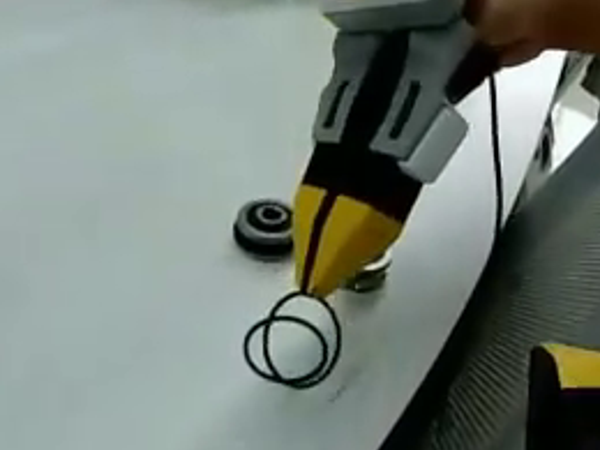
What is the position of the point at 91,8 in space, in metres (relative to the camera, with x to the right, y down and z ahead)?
(-0.365, -0.366, 0.732)

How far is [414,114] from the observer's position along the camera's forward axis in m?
0.196

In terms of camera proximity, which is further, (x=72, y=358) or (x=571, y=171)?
(x=571, y=171)

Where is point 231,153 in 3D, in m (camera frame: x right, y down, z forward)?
(-0.057, -0.059, 0.402)

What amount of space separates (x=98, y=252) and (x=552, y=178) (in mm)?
346

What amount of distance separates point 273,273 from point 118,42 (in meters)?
0.464

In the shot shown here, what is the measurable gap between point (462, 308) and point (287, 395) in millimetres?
124

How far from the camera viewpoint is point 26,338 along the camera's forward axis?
225 mm

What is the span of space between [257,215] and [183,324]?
87mm

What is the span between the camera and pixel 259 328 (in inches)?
10.27

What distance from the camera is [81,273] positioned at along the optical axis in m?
0.270

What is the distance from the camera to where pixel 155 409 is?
212 millimetres

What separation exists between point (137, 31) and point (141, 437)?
60.1 centimetres

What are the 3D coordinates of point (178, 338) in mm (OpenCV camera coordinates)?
(-62, 61, 247)

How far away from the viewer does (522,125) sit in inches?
20.63

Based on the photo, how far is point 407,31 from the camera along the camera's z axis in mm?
206

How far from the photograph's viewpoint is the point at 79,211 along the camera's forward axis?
313mm

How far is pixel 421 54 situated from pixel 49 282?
0.770ft

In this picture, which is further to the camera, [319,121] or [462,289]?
[462,289]

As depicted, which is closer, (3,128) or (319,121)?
(319,121)

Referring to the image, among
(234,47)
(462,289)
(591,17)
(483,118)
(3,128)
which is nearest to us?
(591,17)

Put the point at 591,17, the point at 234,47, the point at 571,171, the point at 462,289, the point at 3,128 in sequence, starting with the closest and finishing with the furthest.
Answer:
1. the point at 591,17
2. the point at 462,289
3. the point at 571,171
4. the point at 3,128
5. the point at 234,47

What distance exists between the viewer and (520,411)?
0.209m
